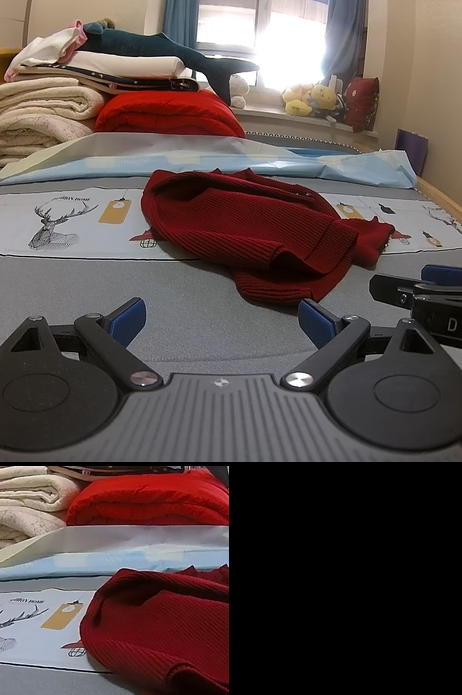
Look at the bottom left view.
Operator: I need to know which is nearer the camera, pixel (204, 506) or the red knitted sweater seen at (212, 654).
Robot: The red knitted sweater seen at (212, 654).
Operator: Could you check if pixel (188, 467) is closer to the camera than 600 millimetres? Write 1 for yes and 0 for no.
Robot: 0
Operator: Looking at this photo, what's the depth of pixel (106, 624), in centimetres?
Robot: 62.1 centimetres.
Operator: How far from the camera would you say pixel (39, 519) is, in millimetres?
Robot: 1152 millimetres.
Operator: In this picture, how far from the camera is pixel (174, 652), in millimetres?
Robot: 494 millimetres.
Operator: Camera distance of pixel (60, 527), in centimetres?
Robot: 117.1 centimetres.
